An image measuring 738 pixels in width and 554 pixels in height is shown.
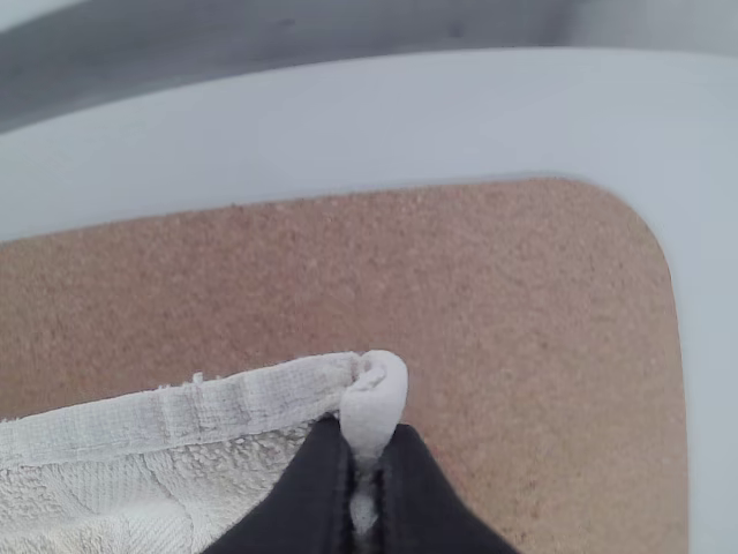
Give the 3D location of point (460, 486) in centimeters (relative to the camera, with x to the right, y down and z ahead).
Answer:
(2.6, 6.1, 19.0)

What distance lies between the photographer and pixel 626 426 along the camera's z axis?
192 millimetres

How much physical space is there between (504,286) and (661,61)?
12.2 cm

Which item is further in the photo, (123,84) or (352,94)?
(123,84)

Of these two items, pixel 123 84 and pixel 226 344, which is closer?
pixel 226 344

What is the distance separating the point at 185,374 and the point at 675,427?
16.7cm

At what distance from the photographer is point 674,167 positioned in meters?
0.211

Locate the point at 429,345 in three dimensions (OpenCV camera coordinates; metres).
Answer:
(0.016, 0.017, 0.200)

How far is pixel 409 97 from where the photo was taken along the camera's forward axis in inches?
8.67

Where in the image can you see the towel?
[173,438]

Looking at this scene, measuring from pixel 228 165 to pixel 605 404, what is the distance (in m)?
0.153

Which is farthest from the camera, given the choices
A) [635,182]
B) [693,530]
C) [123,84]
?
[123,84]

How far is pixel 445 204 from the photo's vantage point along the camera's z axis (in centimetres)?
20.9

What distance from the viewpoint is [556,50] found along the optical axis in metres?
0.223

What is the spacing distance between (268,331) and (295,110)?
8.1 cm

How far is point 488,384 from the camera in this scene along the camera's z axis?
19.7cm

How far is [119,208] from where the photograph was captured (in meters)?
0.215

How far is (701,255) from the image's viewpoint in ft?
0.667
